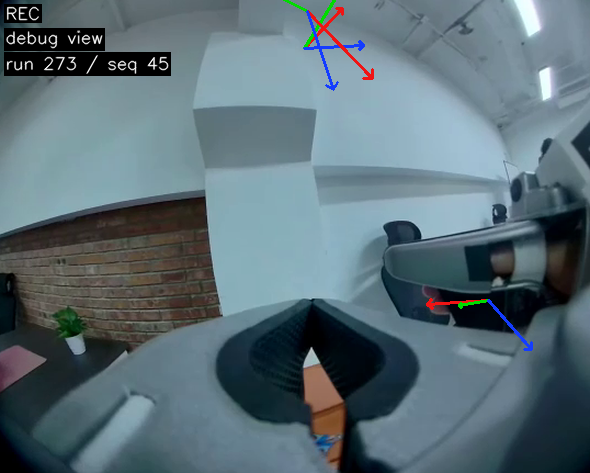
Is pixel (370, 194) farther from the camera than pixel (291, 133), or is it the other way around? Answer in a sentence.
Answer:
Pixel (370, 194) is farther.
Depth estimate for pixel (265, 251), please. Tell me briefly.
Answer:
Depth: 59.4 centimeters.
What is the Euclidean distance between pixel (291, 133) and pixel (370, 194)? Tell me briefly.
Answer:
Around 60.7 centimeters, point to point.
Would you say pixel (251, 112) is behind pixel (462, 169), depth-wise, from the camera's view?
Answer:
no
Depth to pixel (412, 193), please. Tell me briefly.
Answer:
Close to 98.4 centimeters.
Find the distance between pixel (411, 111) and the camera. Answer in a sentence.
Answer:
I'd estimate 85.0 centimeters.
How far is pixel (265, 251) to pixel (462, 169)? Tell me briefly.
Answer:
Somewhere around 172.8 centimeters.
